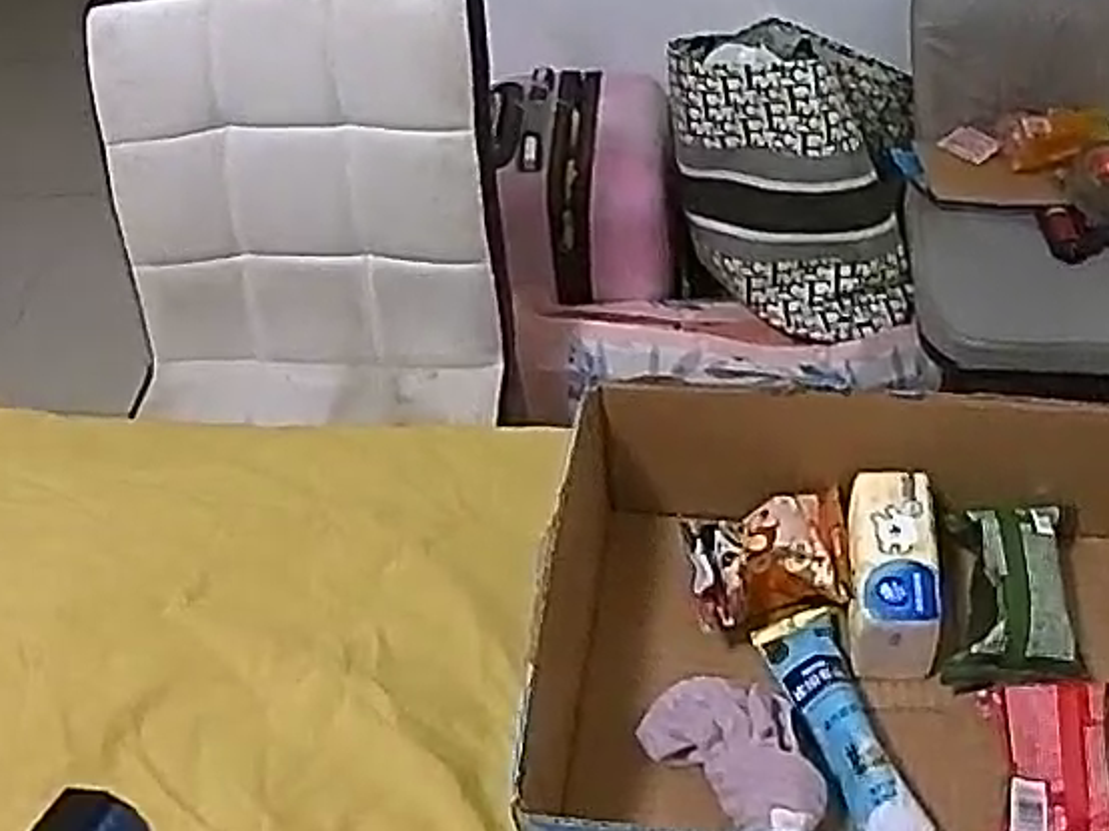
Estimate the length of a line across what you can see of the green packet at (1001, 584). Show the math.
Real span ≈ 9.2 cm
Edge pixels: (994, 509), (1011, 680)
Span in pixels = √((1011 - 994)² + (680 - 509)²) = 172 px
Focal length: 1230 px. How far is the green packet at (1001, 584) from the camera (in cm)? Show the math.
Distance = focal length × real span / span in pixels = 1230 × 9.2 / 172 = 65.8 cm
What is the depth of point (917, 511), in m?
0.63
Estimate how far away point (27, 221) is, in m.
2.25
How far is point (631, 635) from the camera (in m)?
0.66
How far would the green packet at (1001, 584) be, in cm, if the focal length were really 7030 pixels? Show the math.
Distance = focal length × real span / span in pixels = 7030 × 9.2 / 172 = 376.0 cm
